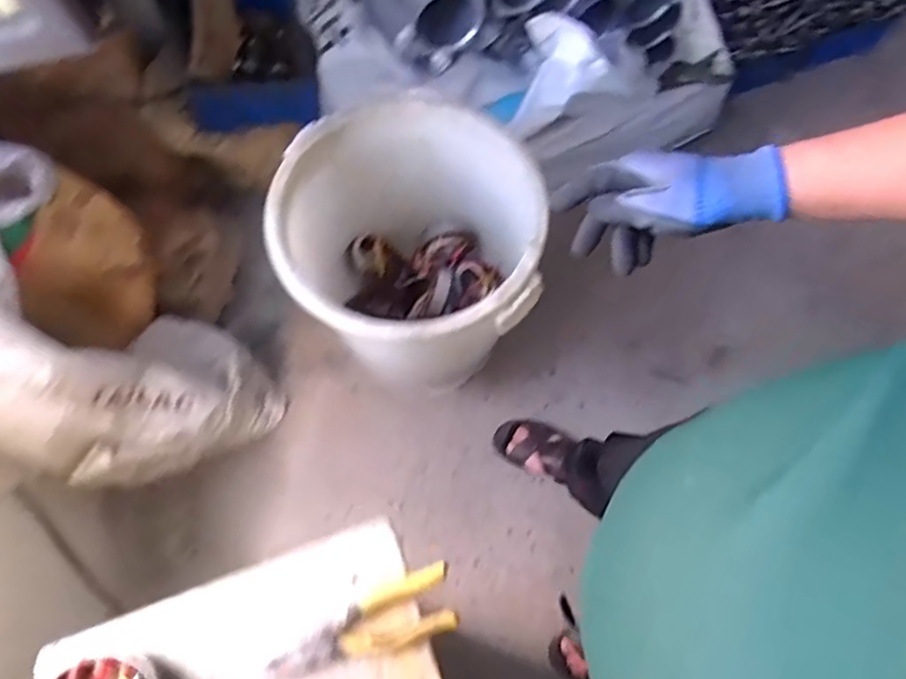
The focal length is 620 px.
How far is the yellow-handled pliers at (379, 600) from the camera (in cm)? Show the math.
Edge pixels: (278, 677), (446, 610)
True span across the line of sight ≈ 17.5 cm
Apparent span = √((446 - 278)² + (677 - 610)²) = 181 px
Distance from the camera = focal length · true span / apparent span = 620 · 17.5 / 181 = 59.9 cm
